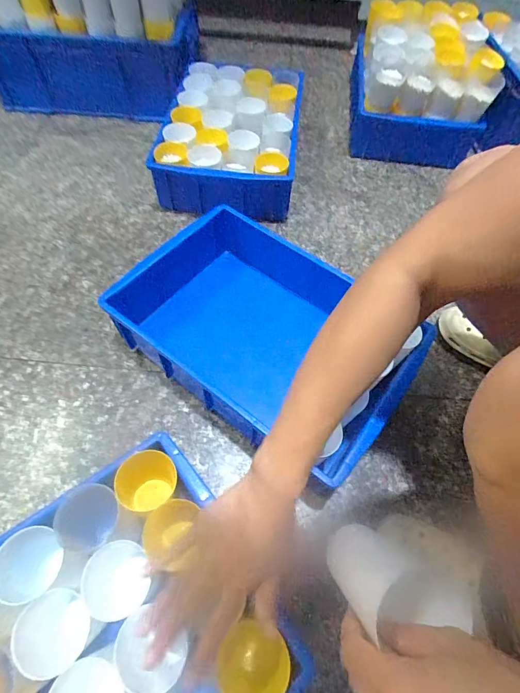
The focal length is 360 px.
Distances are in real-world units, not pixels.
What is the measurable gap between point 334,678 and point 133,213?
0.793m

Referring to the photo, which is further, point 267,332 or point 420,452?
point 267,332

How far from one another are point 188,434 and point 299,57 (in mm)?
1167

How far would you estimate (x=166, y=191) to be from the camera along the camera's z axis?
69.6cm

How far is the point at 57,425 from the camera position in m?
0.510

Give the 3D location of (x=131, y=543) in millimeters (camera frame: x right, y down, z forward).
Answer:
(-127, 196, 357)

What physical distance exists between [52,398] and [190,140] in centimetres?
52.5

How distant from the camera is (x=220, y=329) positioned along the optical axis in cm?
59.8

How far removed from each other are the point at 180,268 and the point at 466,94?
0.664m

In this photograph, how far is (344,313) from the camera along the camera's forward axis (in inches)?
11.61

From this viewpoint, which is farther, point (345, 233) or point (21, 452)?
point (345, 233)

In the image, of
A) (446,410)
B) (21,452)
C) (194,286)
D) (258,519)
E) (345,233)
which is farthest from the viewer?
(345,233)

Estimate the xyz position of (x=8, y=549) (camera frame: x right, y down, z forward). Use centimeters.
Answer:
(-24.0, 19.4, 34.2)

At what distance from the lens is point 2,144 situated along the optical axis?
2.662ft

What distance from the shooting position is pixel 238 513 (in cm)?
32.4

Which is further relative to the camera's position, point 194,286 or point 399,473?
point 194,286

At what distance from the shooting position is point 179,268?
1.920 ft

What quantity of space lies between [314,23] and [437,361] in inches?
42.94

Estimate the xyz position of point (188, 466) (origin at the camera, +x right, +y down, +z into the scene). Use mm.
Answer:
(-80, 135, 401)

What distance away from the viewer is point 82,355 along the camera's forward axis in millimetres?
573

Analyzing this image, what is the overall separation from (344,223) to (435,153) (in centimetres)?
29.3

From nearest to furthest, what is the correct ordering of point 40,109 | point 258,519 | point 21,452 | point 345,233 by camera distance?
point 258,519 < point 21,452 < point 345,233 < point 40,109

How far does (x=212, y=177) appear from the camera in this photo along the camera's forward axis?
2.176 feet
